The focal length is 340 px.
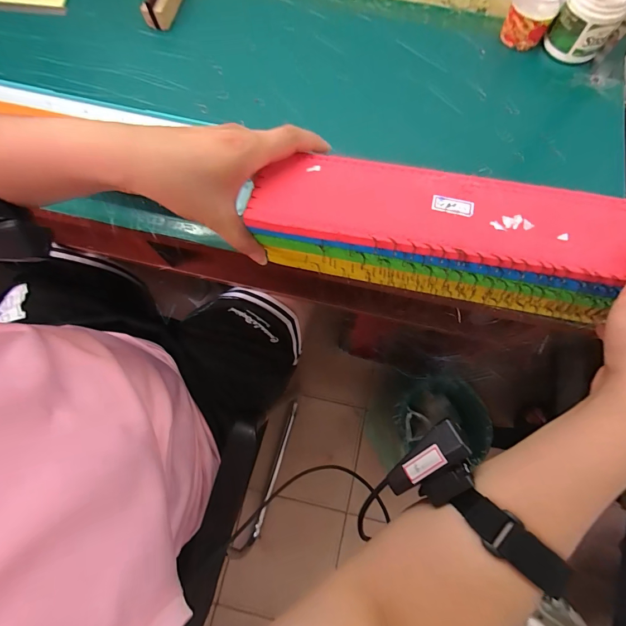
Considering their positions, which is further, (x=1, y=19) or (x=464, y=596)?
(x=1, y=19)

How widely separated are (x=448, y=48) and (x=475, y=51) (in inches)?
1.49

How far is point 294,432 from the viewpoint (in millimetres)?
1052

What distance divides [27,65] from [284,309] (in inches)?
18.63

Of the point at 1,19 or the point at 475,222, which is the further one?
the point at 1,19

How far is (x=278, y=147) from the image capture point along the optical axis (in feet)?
0.933

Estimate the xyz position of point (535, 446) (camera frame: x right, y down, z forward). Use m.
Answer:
(0.167, 0.101, 0.243)

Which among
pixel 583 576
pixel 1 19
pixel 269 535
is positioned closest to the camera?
pixel 1 19

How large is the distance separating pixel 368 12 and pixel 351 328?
0.674 metres

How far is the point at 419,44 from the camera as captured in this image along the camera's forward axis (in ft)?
1.545

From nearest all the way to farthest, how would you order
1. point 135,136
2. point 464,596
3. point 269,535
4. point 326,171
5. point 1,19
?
point 464,596 < point 135,136 < point 326,171 < point 1,19 < point 269,535

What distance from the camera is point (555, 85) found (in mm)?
463

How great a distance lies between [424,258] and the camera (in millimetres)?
283

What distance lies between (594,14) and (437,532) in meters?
0.602

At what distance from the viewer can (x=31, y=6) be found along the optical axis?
51.4 cm

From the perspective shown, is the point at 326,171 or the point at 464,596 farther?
the point at 326,171

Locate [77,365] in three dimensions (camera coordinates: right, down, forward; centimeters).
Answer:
(-21.4, 5.0, 31.4)

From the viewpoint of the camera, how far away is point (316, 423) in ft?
3.477

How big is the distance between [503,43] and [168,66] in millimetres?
458

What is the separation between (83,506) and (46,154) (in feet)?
0.790

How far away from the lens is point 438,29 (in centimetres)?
48.8

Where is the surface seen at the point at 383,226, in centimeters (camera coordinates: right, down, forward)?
(5.9, -7.0, 28.1)

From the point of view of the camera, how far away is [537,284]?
28.2 cm
